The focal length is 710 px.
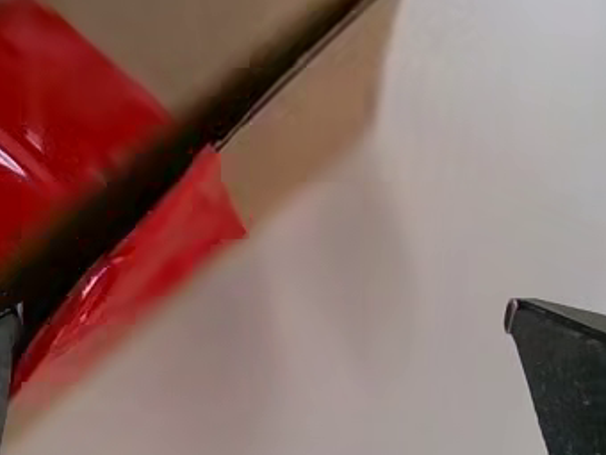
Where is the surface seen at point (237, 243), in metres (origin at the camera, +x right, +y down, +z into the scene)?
(-0.014, 0.004, 0.152)

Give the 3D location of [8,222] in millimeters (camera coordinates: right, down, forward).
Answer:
(-44, -1, 101)

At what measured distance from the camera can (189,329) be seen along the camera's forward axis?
14.2 cm

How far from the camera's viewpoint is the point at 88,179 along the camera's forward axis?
0.342ft

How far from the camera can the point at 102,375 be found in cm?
13.6

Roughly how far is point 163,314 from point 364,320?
0.041 m

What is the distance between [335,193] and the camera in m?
0.156

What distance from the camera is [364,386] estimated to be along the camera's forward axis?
135mm

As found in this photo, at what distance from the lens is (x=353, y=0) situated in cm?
12.0

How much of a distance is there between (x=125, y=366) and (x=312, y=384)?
0.123 ft

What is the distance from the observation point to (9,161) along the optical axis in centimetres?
10.5

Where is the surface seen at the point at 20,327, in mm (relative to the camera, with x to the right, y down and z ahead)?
(-44, 15, 105)

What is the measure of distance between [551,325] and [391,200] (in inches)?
2.53

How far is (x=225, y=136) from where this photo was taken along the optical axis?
11.5cm

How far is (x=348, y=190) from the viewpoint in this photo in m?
0.156
